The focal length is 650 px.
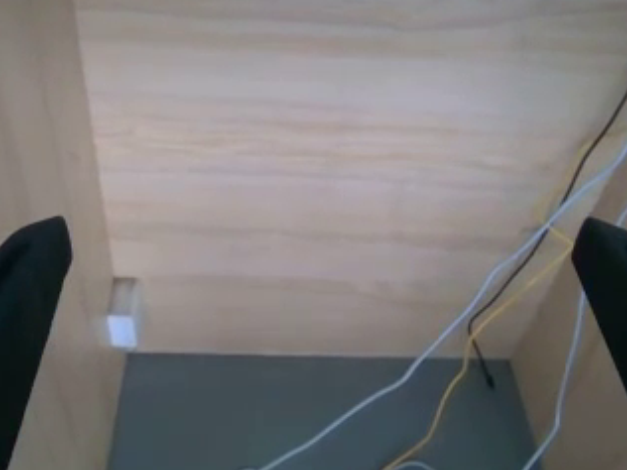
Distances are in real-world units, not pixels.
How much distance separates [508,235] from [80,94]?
2.285 feet

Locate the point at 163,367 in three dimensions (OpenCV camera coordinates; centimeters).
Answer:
(-27.9, 25.4, 122.6)

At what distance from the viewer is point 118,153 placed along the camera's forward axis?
93.3 cm

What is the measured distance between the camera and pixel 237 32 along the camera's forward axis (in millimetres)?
832

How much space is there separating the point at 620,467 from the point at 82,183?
0.87 meters

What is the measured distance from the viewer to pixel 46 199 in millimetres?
702

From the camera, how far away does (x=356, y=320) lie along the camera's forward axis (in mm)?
1233

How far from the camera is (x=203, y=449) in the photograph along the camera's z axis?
44.75 inches

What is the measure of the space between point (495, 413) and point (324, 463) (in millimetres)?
343

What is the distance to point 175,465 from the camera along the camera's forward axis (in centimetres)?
111.1

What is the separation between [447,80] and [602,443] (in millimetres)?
609

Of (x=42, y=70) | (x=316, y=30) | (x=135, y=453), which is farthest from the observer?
(x=135, y=453)

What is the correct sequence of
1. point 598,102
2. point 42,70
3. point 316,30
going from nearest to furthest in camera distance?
point 42,70
point 316,30
point 598,102

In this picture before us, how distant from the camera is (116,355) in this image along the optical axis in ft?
3.73

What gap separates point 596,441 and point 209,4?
86.2cm

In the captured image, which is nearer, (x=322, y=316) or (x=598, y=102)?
(x=598, y=102)

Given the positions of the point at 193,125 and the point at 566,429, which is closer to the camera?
the point at 193,125

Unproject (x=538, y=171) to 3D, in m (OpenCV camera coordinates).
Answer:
(0.337, -0.090, 1.029)

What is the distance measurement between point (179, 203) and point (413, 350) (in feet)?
1.87

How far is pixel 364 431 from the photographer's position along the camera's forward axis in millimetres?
1198

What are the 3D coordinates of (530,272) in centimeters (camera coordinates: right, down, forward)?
(37.5, 7.1, 117.5)

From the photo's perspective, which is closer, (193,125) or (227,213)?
(193,125)

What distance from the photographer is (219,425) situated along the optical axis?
1169mm
